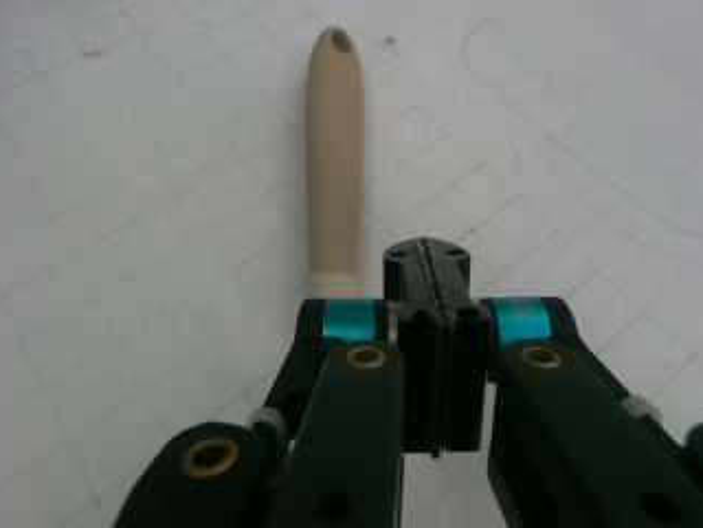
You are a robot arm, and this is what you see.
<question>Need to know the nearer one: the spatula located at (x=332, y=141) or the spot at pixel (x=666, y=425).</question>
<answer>Closer: the spot at pixel (x=666, y=425)</answer>
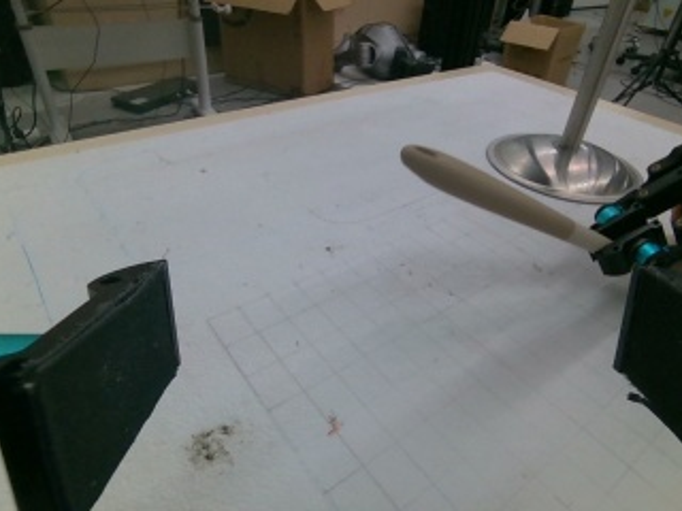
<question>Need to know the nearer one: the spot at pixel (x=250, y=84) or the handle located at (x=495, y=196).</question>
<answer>Closer: the handle located at (x=495, y=196)</answer>
